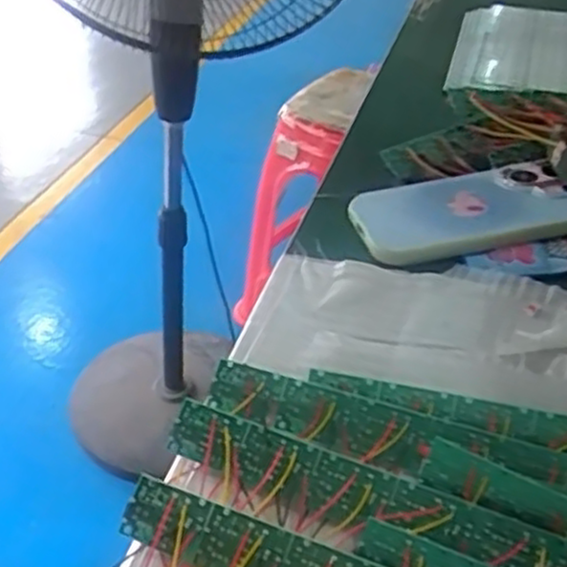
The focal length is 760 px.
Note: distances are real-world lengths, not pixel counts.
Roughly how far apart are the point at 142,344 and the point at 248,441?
1.118 meters

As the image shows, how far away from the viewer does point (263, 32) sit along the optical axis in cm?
79.8

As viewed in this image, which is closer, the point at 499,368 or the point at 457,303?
the point at 499,368

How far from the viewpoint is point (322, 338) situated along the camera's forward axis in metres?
0.417

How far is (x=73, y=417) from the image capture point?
4.411 feet

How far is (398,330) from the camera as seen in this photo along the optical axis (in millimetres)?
422

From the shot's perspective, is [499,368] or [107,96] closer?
[499,368]

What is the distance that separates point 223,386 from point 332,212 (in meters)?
0.198

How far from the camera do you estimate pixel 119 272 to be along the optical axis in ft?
5.508

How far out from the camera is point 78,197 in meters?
1.823

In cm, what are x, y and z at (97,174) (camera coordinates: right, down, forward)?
(-44.8, -26.2, 182.4)

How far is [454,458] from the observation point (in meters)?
0.310

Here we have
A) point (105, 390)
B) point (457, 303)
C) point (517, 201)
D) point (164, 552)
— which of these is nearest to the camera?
point (164, 552)

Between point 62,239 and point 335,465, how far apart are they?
1536mm

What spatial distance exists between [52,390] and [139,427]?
0.827 ft

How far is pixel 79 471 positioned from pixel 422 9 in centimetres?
87.2

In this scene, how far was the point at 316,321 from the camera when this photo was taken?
428 millimetres

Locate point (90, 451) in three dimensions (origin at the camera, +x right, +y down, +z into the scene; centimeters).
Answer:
(-32.5, 28.3, 126.3)

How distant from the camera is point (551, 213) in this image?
0.489m

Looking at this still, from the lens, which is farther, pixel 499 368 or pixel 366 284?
pixel 366 284

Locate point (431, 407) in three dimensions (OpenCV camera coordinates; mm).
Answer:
(68, 57, 347)

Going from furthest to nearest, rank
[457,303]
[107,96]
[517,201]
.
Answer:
1. [107,96]
2. [517,201]
3. [457,303]

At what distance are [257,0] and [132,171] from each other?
920 millimetres
